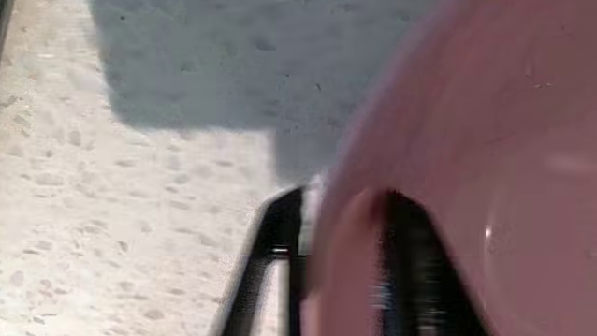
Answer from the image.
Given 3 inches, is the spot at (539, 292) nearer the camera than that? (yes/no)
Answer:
no
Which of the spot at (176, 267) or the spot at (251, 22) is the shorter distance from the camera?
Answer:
the spot at (251, 22)
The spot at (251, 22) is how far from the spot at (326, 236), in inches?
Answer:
1.9 inches
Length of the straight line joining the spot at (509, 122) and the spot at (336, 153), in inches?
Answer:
1.3 inches
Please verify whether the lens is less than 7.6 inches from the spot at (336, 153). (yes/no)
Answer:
yes
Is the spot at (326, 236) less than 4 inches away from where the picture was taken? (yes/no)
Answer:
no
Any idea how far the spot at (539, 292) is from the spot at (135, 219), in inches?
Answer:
3.9 inches
